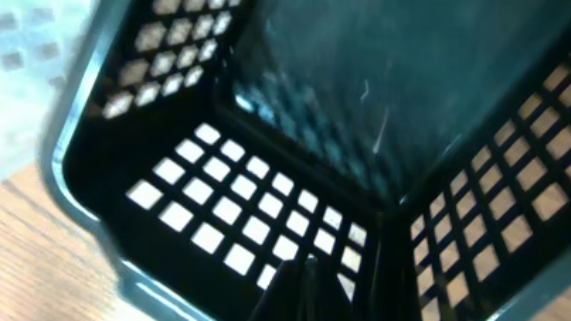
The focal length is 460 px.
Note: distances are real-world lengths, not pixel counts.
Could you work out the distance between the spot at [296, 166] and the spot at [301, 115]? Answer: 2.3 centimetres.
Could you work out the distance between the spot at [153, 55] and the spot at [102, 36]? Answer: 2.3 centimetres.
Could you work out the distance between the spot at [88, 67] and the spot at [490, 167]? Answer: 13.0 centimetres.
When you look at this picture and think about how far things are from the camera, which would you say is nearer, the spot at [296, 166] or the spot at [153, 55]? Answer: The spot at [153, 55].
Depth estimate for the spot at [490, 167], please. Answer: 15.7 centimetres.
